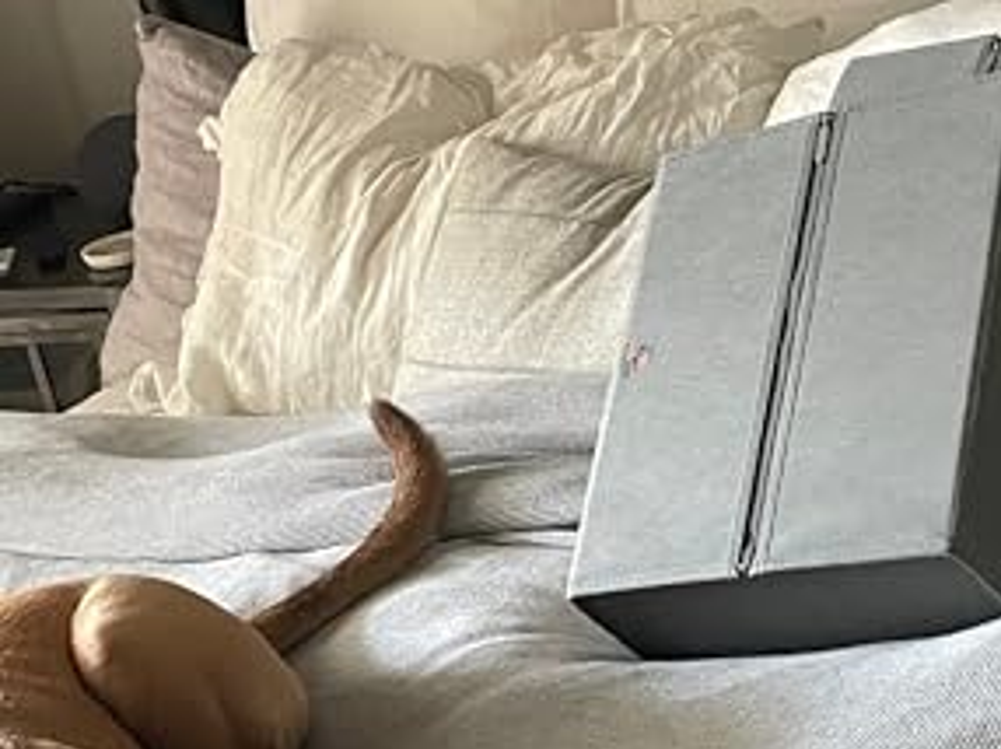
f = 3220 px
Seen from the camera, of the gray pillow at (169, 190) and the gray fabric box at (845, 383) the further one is the gray pillow.
